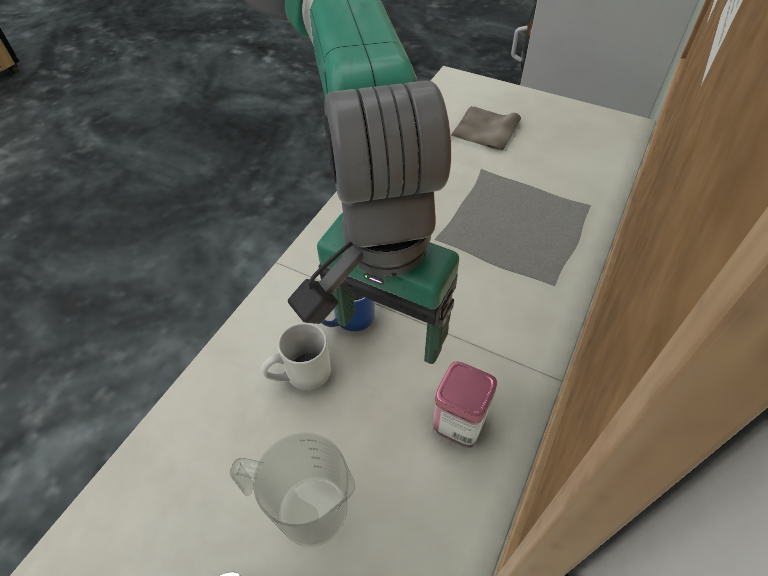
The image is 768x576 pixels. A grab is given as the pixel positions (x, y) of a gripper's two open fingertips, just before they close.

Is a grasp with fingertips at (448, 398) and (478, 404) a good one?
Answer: No

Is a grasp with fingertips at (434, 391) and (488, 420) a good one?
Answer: Yes

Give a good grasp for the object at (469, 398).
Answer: [[434, 393], [492, 409]]

